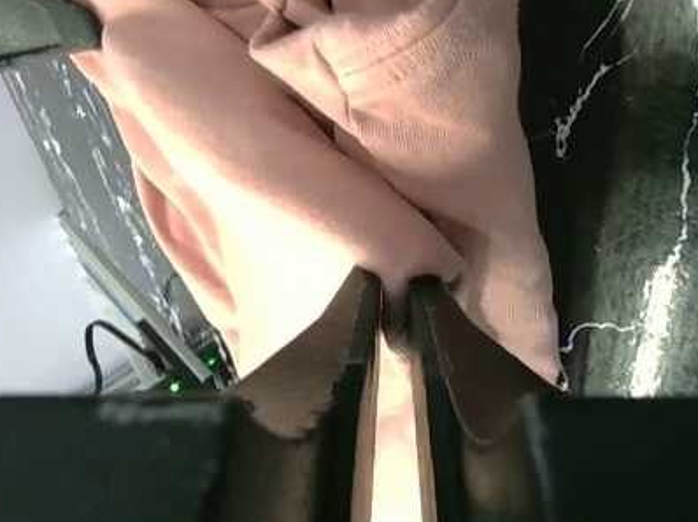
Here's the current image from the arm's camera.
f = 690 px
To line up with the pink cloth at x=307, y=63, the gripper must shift left.
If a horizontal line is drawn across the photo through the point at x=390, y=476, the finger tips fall above it.
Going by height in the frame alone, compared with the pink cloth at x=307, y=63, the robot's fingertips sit lower.
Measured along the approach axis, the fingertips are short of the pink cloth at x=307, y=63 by 0.03 meters.
